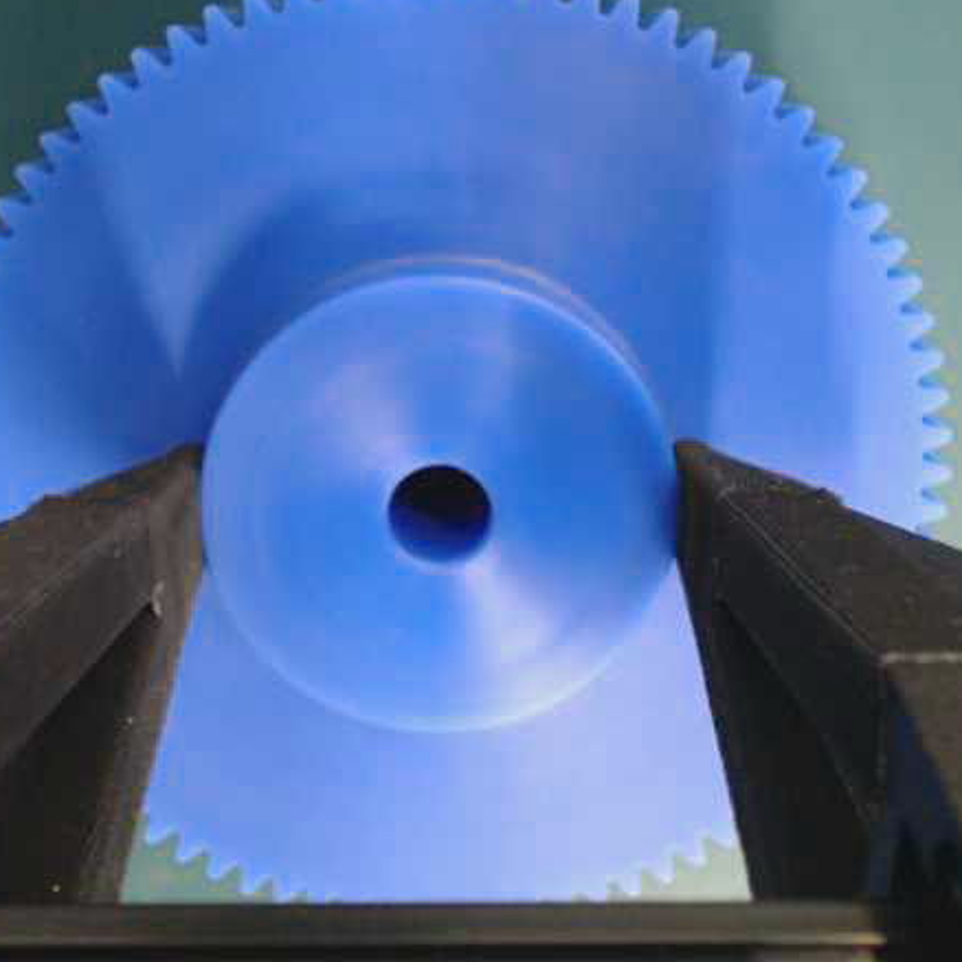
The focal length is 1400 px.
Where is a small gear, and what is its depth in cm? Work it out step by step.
Position in the image: (460, 218)
Endpoints: (163, 839), (677, 31)
Apparent size = √((677 − 163)² + (839 − 31)²) = 958 px
Real size ≈ 12.1 cm
Distance = focal length × real size ÷ apparent size = 1400 × 12.1 ÷ 958 = 17.7 cm
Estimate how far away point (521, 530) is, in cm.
15.9
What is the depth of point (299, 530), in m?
0.158
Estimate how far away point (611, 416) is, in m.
0.155
